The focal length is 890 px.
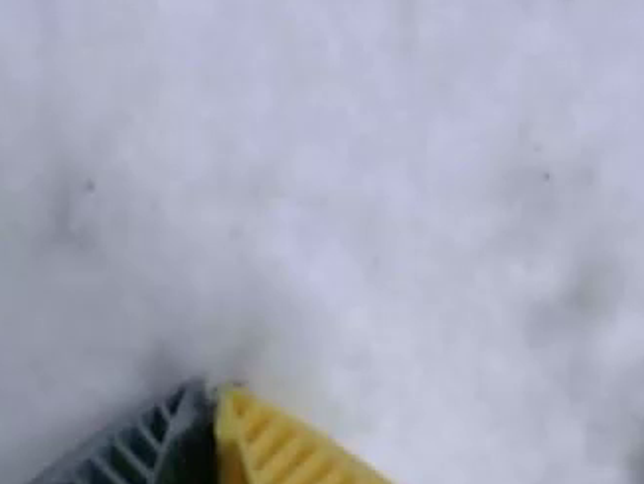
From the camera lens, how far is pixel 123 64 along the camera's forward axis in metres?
0.113

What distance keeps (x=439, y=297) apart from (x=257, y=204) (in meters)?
0.027

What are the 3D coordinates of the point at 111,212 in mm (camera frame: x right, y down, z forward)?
(-28, -4, 117)

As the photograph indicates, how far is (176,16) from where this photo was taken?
0.112 meters

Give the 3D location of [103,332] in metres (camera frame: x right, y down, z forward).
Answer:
(-0.030, 0.012, 0.120)

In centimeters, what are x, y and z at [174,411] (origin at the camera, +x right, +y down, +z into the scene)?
(-1.9, 2.2, 11.5)

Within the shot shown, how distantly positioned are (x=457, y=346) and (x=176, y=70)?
0.052m

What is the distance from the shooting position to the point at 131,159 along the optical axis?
115 millimetres

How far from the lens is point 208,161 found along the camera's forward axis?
11.6 centimetres

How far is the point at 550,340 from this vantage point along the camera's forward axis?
0.121 metres

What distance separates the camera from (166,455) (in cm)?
10.4

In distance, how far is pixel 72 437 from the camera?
12.3 centimetres

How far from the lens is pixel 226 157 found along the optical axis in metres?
0.116

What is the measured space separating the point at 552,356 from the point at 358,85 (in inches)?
1.75

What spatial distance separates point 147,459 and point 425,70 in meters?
0.060

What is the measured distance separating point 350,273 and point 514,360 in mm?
25

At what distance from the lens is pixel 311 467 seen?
0.104 m
